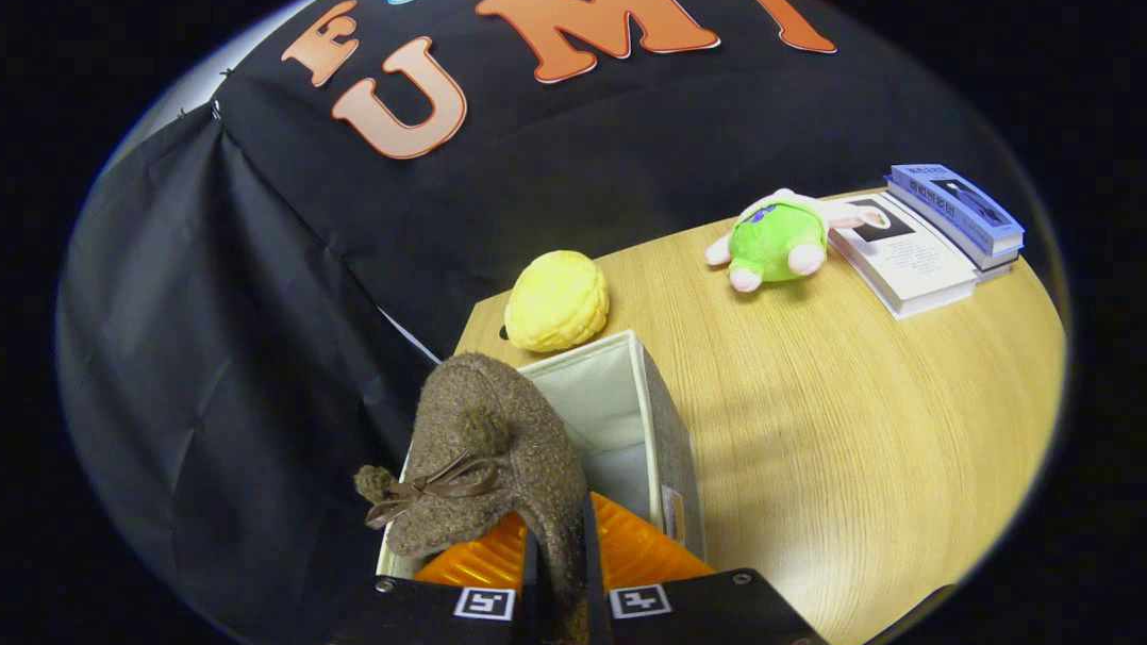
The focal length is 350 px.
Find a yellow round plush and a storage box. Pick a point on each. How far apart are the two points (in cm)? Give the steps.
Yellow round plush: pixel (558, 299), depth ≈ 44.9 cm
Storage box: pixel (600, 384), depth ≈ 25.2 cm
Gap across the image ≈ 11.1 cm
Depth gap = 44.9 - 25.2 = 19.7 cm
Distance = √(gap across the image² + depth gap²) = √(11.1² + 19.7²) = 22.6 cm
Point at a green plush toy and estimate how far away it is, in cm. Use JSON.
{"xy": [770, 246], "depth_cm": 32.7}
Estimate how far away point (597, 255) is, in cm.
72.9
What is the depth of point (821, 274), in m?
0.354
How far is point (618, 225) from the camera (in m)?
0.666
